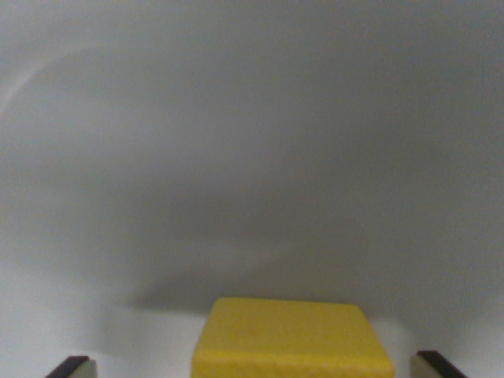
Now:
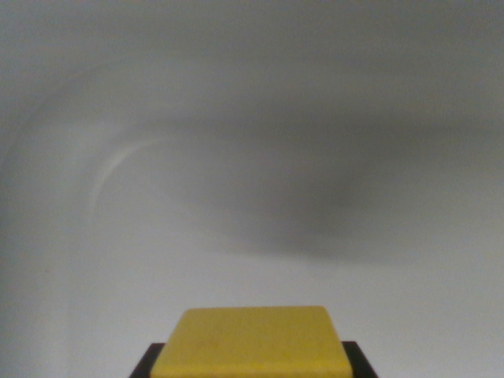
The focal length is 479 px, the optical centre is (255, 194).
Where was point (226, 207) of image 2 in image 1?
[196, 151]
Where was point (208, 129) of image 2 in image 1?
[167, 27]
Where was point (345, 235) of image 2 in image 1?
[381, 195]
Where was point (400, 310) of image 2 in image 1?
[466, 314]
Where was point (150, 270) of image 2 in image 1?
[79, 249]
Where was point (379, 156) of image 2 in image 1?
[437, 70]
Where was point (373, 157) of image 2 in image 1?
[428, 72]
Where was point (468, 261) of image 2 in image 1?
out of view
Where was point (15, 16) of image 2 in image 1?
out of view
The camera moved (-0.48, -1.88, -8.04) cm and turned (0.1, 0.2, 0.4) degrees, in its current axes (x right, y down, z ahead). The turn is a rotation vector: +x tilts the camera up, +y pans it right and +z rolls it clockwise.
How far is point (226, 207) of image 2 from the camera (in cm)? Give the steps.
In image 1: (196, 151)
Lens distortion: small
Without the rotation = (196, 151) rotated by (-0.1, -0.2, -0.4) degrees = (194, 152)
Parallax in y = 152 - 207 = -55 px
Pixels from centre = 152 - 194 = -42 px
Depth = (focal length * move down - pixels from centre * move ahead) / parallax = (479 * (-1.88) - (-42) * (-8.04)) / (-55) = (-900.52 - 337.68) / (-55) = -1238.2 / (-55) = 22.5 cm
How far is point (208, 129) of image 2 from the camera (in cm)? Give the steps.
In image 1: (167, 27)
Lens distortion: small
Without the rotation = (167, 27) rotated by (-0.1, -0.2, -0.4) degrees = (164, 28)
Parallax in y = 28 - 129 = -101 px
Pixels from centre = 28 - 194 = -166 px
Depth = (focal length * move down - pixels from centre * move ahead) / parallax = (479 * (-1.88) - (-166) * (-8.04)) / (-101) = (-900.52 - 1334.64) / (-101) = -2235.16 / (-101) = 22.1 cm
